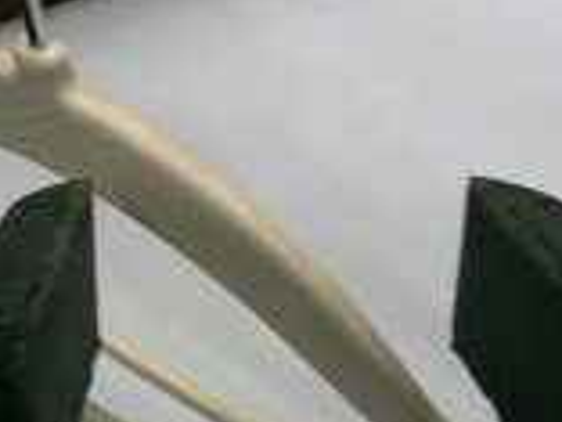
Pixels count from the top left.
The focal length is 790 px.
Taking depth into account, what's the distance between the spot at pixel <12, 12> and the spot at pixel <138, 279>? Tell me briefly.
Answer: From the spot at pixel <12, 12> to the spot at pixel <138, 279> it is 182 mm.
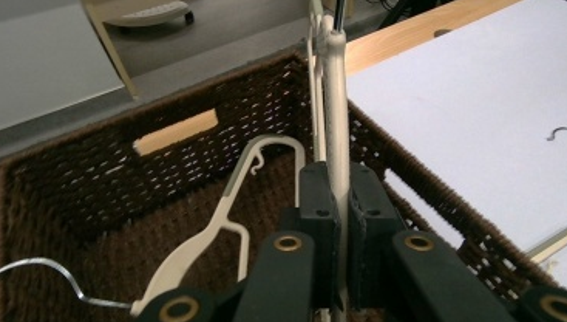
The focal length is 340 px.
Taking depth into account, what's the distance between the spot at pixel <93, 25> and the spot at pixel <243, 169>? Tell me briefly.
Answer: From the spot at pixel <93, 25> to the spot at pixel <243, 169> it is 1195 mm.
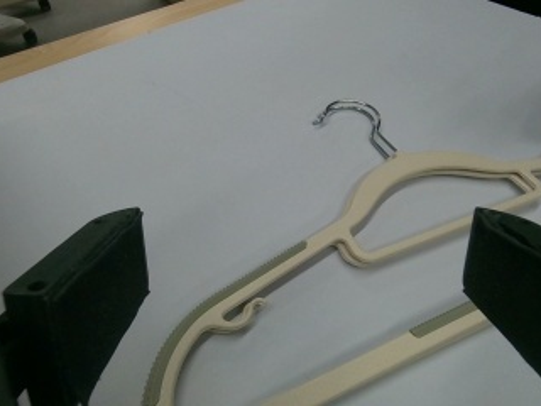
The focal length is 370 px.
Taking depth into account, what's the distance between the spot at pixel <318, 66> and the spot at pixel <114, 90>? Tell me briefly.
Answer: From the spot at pixel <318, 66> to the spot at pixel <114, 90> it is 202 mm.
